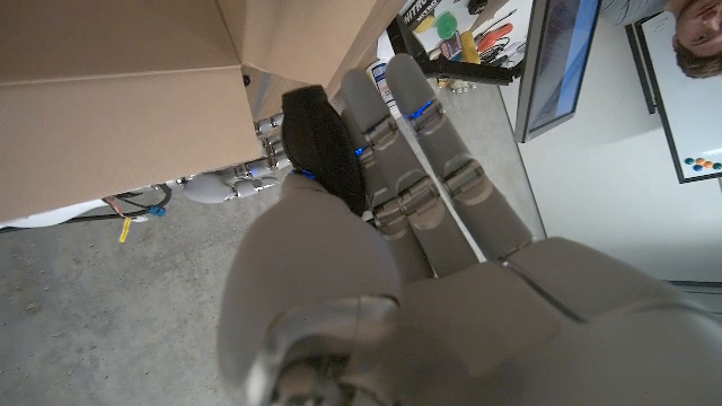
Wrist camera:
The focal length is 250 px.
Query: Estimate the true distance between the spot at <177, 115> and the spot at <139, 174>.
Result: Around 0.07 m
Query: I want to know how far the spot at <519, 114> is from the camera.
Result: Around 0.57 m
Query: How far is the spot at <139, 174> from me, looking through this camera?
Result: Around 0.27 m
